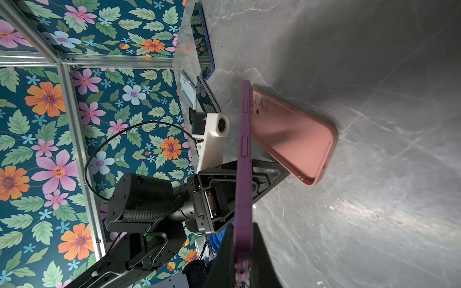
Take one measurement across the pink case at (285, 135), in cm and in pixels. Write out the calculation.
Real size: about 7.6 cm
Edge pixels: (275, 159), (298, 109)
Apparent size = sqrt((298 - 275)^2 + (159 - 109)^2) = 55 px
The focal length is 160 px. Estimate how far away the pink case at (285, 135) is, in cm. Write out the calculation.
Distance = focal length * real size / apparent size = 160 * 7.6 / 55 = 22.1 cm
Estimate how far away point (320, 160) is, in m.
0.177
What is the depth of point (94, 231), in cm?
60.6
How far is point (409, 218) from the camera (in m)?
0.126
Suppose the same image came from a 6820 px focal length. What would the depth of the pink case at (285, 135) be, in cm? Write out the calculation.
Distance = focal length * real size / apparent size = 6820 * 7.6 / 55 = 942.4 cm
